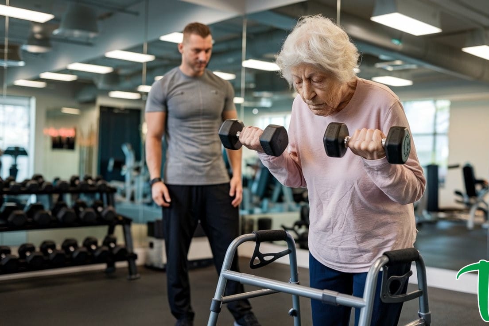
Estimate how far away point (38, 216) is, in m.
3.52
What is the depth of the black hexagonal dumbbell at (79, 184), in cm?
385.5
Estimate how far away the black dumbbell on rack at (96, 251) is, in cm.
368.7
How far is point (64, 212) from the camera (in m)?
3.61
